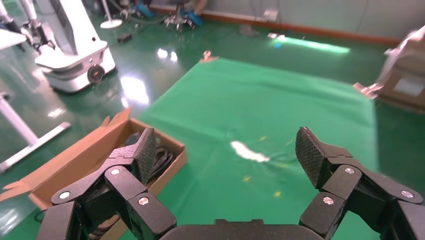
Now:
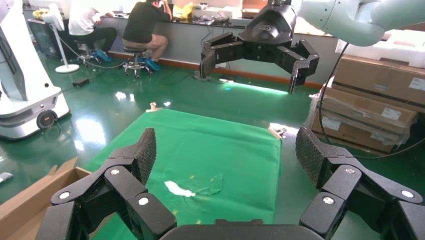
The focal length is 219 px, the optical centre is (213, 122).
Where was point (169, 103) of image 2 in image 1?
hidden
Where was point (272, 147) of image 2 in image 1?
[362, 107]
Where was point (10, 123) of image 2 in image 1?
[65, 76]
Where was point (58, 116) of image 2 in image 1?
[106, 71]
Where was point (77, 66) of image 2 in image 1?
[120, 22]
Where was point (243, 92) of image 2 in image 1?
[295, 49]
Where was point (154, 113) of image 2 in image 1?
[209, 63]
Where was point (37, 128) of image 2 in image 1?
[88, 82]
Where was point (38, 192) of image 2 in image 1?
[94, 143]
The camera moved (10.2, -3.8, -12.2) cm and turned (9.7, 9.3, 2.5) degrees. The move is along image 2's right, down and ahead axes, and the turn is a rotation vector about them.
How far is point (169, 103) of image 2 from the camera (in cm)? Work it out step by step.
In image 1: hidden, so can't triangulate
Depth by eye ~ 262.1 cm
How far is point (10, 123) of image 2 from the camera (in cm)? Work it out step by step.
In image 1: (65, 76)
Lens distortion: small
Corrected for the turn = (65, 76) rotated by (-9.7, -9.3, -2.5) degrees = (9, 118)
Disparity in y = 118 - 123 = -5 px, too small to triangulate
Depth by eye ~ 185.1 cm
